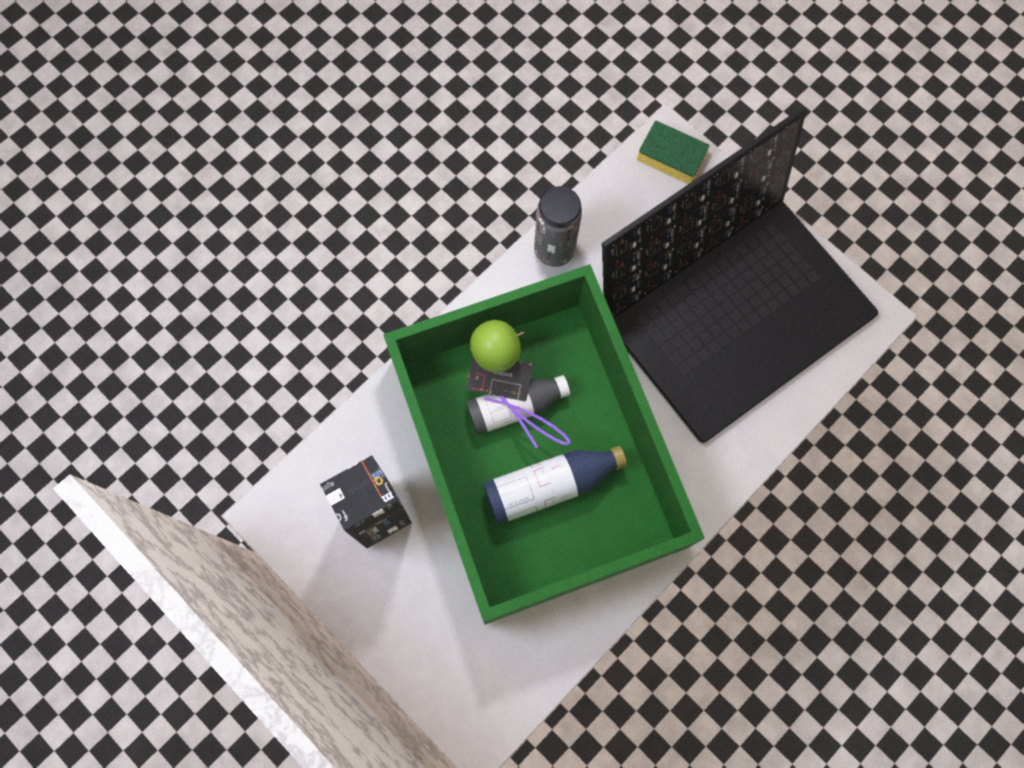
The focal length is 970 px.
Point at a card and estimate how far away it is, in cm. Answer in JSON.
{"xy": [501, 381], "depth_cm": 134.6}
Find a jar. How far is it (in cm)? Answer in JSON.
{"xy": [557, 226], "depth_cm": 132.2}
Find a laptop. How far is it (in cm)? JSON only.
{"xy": [729, 287], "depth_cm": 143.8}
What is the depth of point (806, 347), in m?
1.415
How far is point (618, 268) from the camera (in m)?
1.305
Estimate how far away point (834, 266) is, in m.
1.450
